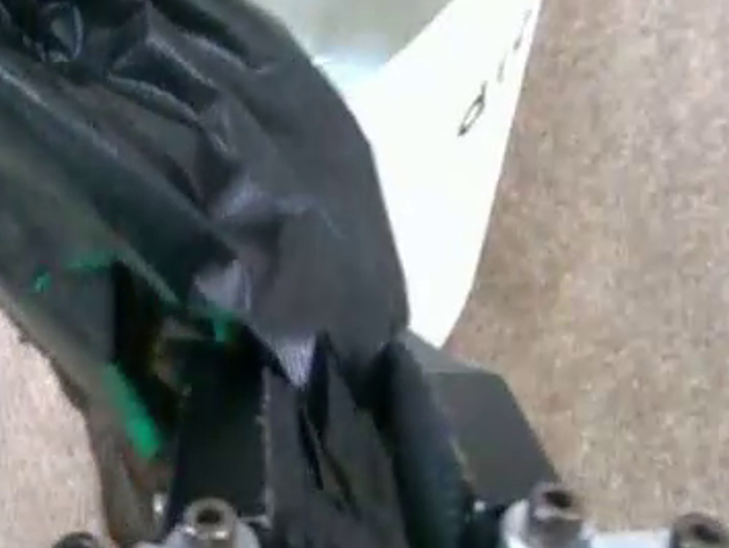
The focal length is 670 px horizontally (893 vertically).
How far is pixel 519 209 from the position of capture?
0.439 meters

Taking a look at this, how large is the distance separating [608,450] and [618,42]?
7.76 inches

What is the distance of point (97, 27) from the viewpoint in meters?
0.119

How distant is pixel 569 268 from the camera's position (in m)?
0.424

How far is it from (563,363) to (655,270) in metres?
0.066

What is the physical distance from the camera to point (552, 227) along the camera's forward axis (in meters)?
0.433

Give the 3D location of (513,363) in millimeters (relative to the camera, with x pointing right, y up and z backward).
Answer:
(85, -40, -411)

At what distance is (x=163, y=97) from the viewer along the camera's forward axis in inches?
4.67

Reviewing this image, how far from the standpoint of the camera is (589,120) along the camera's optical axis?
1.480 ft

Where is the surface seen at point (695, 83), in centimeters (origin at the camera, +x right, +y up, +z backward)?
(19.5, 8.4, -45.0)

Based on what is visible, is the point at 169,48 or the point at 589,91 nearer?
the point at 169,48

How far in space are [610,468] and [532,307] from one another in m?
0.081

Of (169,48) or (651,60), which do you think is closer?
(169,48)

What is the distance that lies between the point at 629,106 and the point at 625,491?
179 mm

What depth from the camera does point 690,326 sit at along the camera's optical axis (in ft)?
1.335

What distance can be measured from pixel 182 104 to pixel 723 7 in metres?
0.436

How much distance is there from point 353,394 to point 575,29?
392 mm

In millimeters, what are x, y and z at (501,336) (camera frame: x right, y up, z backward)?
(79, -29, -415)

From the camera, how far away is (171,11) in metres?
0.124

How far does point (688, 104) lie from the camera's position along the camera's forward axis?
44.7cm
